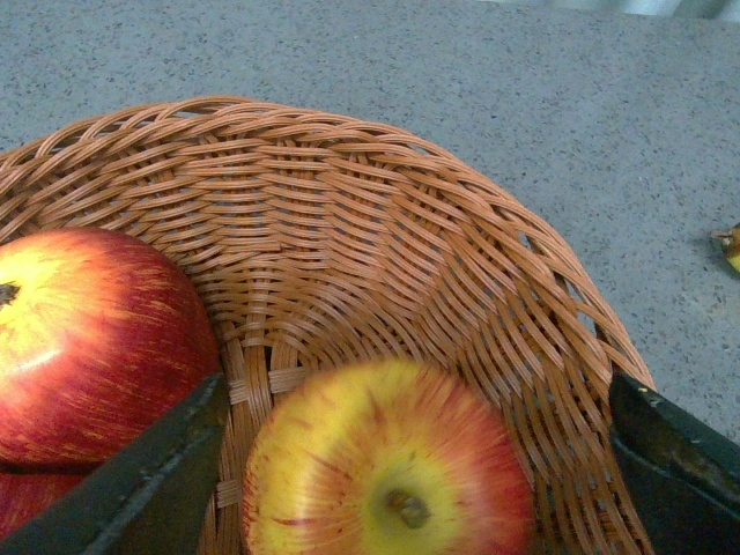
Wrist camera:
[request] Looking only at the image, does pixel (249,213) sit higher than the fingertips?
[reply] yes
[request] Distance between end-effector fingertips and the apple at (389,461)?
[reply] around 18 mm
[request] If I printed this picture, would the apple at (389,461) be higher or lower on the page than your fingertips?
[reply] lower
